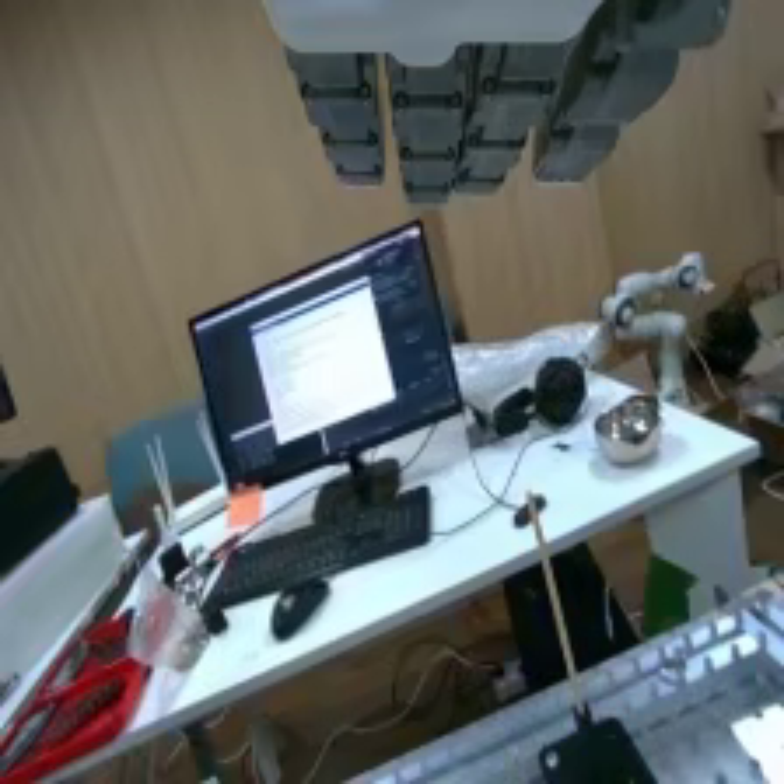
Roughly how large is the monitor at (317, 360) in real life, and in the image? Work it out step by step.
Physical size ≈ 53.2 cm
Endpoints: (207, 388), (441, 329)
Size in the image = sqrt((441 - 207)^2 + (388 - 329)^2) = 241 px
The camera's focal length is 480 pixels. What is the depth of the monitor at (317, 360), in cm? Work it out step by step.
Distance = focal length * physical size / size in the image = 480 * 53.2 / 241 = 106.0 cm
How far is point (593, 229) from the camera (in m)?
2.55
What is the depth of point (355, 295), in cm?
104.3
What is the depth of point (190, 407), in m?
2.55
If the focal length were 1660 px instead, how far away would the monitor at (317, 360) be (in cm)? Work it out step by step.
Distance = focal length * physical size / size in the image = 1660 * 53.2 / 241 = 366.4 cm
